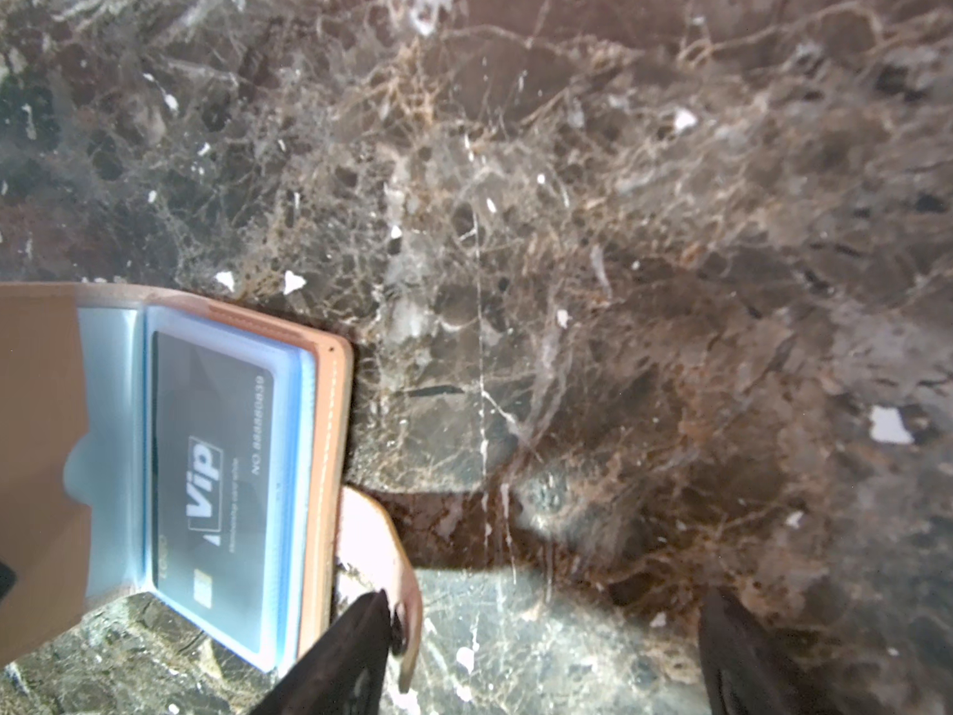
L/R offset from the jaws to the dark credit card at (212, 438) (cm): left: 9.8
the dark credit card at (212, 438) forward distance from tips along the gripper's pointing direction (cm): 4.2
